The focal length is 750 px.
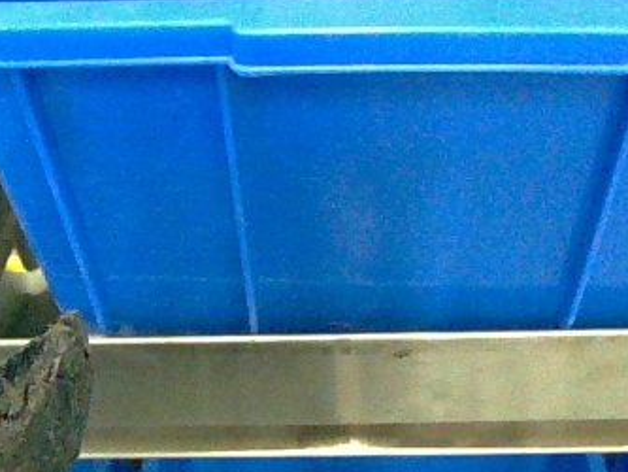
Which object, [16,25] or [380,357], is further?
[380,357]

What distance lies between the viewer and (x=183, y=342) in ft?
0.957

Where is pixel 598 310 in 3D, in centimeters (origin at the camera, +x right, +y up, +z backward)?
(12.0, -3.1, -31.7)

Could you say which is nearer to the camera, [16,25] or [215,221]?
[16,25]

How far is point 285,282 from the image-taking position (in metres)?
0.310

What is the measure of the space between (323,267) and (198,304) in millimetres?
58

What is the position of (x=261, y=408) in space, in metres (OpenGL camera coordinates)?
(-0.022, -0.072, -0.321)

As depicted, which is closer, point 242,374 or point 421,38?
point 421,38

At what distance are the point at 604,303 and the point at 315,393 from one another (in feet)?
0.415

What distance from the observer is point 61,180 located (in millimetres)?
270

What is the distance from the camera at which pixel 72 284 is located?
0.313 metres

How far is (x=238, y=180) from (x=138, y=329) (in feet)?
0.359

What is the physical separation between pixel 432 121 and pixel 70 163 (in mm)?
127

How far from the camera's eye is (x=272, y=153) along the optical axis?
10.18 inches

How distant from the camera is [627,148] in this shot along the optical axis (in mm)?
247

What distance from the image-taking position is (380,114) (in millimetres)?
244

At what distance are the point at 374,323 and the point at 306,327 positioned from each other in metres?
0.030

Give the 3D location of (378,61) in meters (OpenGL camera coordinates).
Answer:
(0.019, 0.050, -0.214)

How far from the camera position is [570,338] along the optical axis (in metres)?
0.290

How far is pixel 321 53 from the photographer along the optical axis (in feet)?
0.702

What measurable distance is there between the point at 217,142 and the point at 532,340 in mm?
142
